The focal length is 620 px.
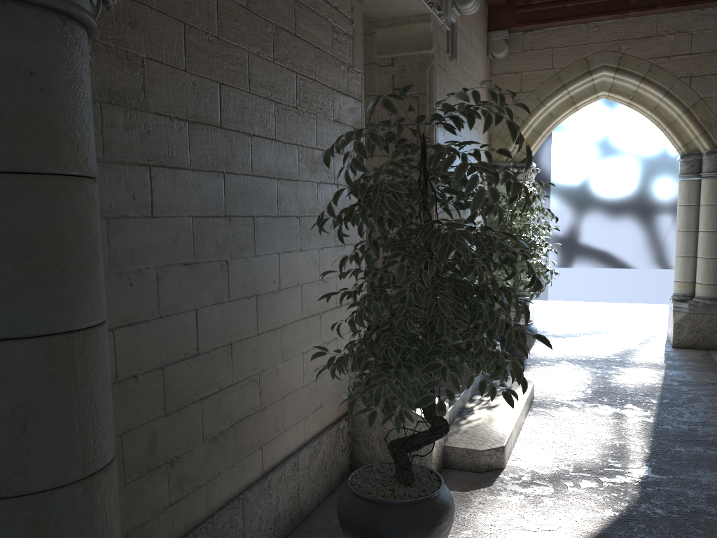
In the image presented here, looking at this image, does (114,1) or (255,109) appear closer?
(114,1)

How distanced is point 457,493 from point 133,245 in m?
1.84

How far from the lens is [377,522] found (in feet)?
6.44

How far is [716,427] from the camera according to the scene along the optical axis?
354cm

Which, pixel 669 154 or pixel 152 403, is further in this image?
pixel 669 154

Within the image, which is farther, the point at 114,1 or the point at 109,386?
the point at 114,1

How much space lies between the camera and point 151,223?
5.42 feet

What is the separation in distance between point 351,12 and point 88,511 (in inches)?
99.0

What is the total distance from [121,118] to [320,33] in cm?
127

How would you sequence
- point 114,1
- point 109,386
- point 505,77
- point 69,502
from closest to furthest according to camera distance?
point 69,502 → point 109,386 → point 114,1 → point 505,77

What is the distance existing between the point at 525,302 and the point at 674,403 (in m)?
2.54

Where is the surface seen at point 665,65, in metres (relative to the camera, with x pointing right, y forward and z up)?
(2.69, 5.43, 2.03)

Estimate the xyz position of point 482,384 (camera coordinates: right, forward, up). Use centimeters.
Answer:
(40, 199, -28)

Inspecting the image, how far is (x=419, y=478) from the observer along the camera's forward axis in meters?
2.15

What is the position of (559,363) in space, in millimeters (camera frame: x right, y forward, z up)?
(1662, 5120, -545)

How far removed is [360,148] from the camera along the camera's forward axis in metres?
1.77

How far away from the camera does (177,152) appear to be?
1741 mm

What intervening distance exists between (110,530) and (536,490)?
2180 millimetres

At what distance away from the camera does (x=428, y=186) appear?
6.83ft

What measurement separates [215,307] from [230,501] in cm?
65

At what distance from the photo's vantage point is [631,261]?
24.4 feet

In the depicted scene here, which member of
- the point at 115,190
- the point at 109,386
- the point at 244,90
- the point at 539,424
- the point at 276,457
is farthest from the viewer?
the point at 539,424

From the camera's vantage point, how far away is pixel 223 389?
1987 mm
